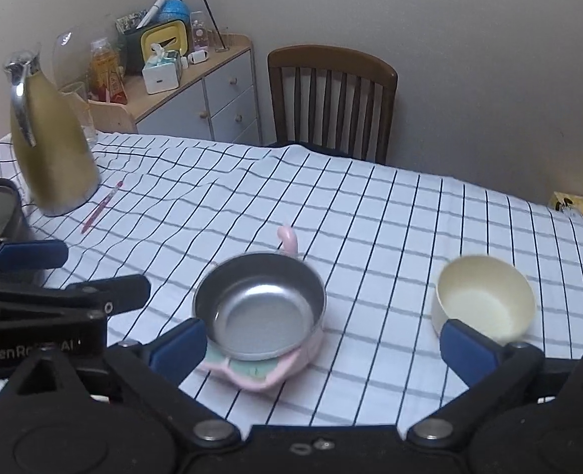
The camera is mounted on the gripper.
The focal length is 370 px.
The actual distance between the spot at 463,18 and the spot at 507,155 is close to 48.7 centimetres.
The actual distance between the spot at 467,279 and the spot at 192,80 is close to 86.0 centimetres.
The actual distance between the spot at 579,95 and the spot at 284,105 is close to 100.1 centimetres.
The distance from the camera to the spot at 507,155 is 107.9 centimetres.
